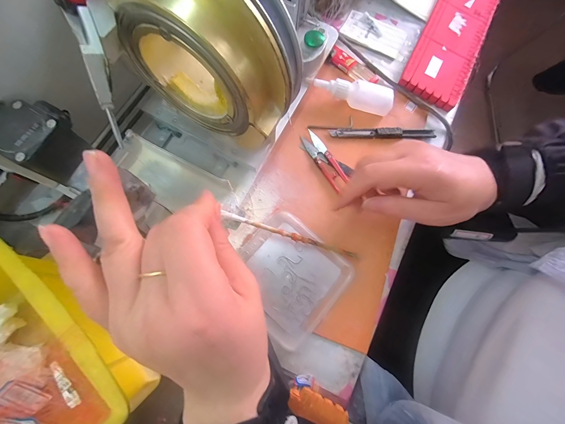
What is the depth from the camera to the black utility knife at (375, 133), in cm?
32.2
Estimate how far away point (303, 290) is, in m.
0.269
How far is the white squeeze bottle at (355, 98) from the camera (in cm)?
32.3
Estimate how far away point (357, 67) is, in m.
0.340
